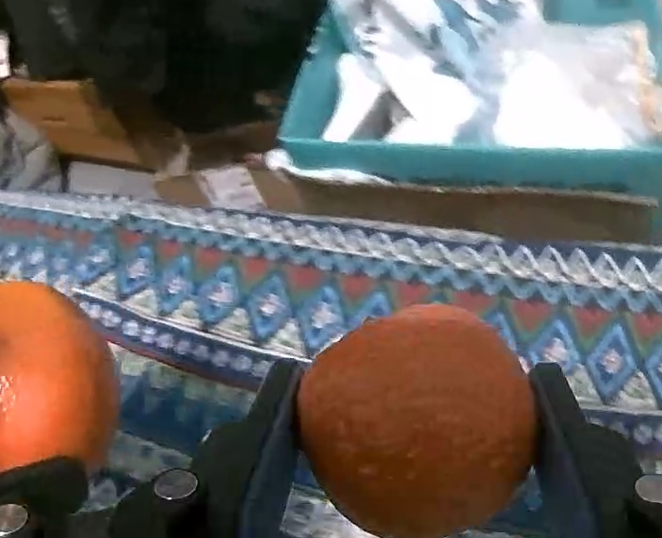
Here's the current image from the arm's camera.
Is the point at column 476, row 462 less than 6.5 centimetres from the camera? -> No
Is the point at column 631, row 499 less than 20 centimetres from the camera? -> Yes
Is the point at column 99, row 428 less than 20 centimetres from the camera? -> Yes
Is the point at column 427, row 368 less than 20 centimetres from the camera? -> Yes
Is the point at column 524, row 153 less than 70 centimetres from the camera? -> Yes
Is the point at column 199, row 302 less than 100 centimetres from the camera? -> Yes
